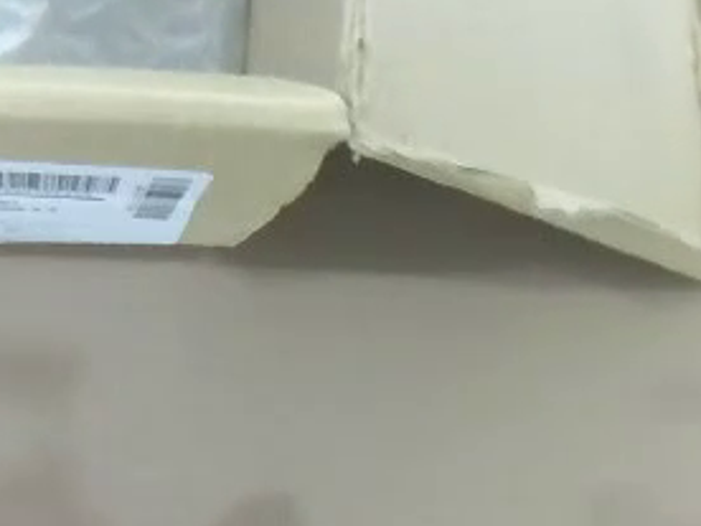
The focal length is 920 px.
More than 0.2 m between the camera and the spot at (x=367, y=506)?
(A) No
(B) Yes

B

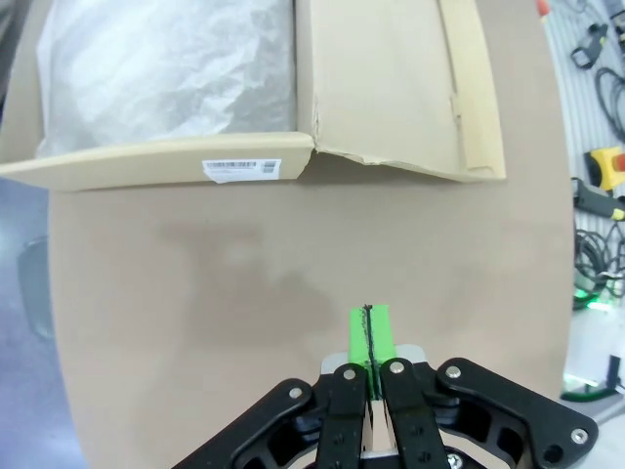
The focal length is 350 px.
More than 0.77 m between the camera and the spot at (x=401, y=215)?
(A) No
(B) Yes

A

